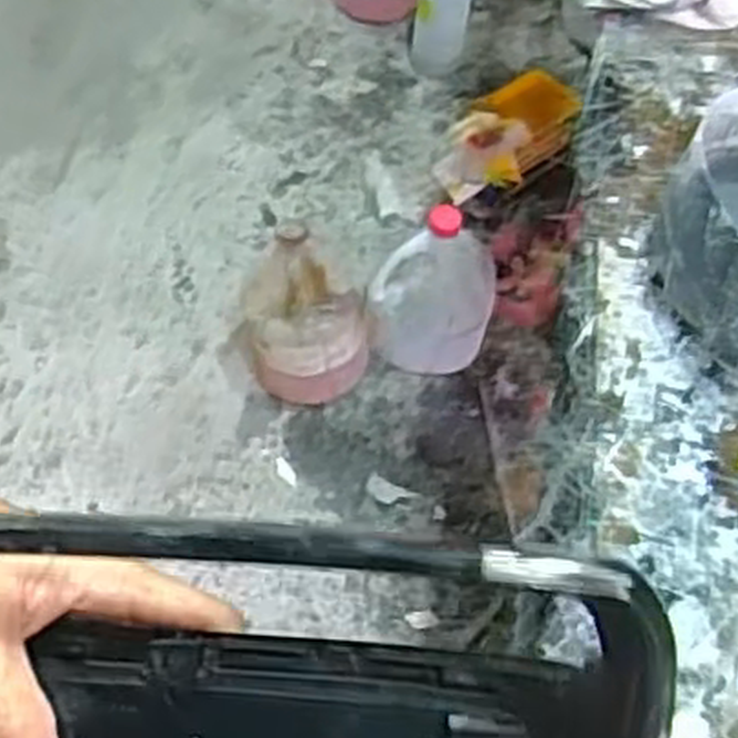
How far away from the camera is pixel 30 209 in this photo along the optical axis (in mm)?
1701

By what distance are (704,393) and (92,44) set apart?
4.687 feet

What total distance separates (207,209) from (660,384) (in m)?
1.095

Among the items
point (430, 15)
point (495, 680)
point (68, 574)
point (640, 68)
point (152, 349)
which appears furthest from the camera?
point (430, 15)

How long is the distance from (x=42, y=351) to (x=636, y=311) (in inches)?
42.76

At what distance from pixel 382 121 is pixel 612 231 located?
42.25 inches

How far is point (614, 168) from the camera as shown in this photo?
0.788 m

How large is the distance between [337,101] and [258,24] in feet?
0.663

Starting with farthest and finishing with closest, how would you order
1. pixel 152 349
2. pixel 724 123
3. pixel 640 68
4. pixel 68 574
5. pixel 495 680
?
pixel 152 349, pixel 640 68, pixel 724 123, pixel 68 574, pixel 495 680

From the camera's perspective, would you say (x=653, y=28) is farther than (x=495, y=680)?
Yes

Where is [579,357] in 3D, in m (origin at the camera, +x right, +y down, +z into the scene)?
(0.133, -0.007, 0.720)

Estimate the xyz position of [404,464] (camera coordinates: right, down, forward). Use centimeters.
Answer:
(4.7, 12.6, 148.2)

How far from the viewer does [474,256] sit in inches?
56.43

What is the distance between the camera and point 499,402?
152.1 centimetres

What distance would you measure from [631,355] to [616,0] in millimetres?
313

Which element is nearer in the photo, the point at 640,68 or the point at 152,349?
the point at 640,68

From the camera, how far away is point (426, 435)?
1.507 meters

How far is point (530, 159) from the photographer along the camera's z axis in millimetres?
1625

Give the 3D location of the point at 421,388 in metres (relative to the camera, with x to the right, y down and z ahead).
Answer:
(0.071, 0.027, 1.549)

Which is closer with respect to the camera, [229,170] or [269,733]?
[269,733]

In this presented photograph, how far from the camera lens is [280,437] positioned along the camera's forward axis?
149.1cm

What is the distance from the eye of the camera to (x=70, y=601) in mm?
348

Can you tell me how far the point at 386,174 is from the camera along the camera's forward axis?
1.710 meters
